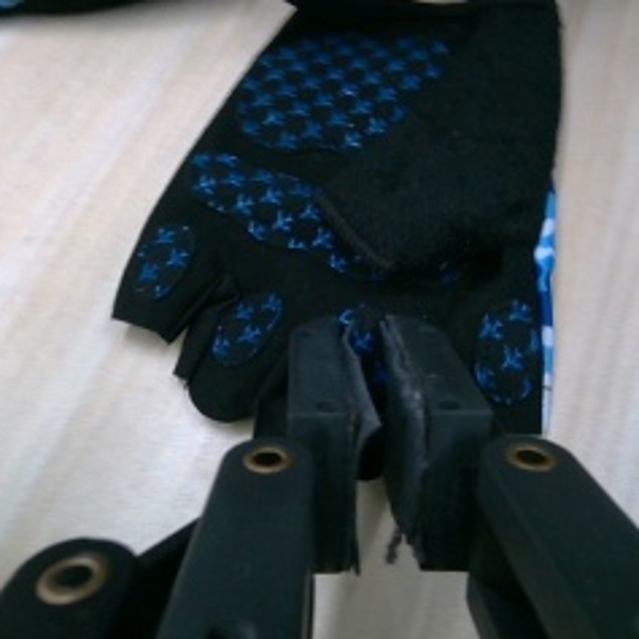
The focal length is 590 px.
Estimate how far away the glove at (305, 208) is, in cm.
13.0
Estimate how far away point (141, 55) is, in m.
0.166
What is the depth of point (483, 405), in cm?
7.3
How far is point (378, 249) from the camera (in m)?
0.102
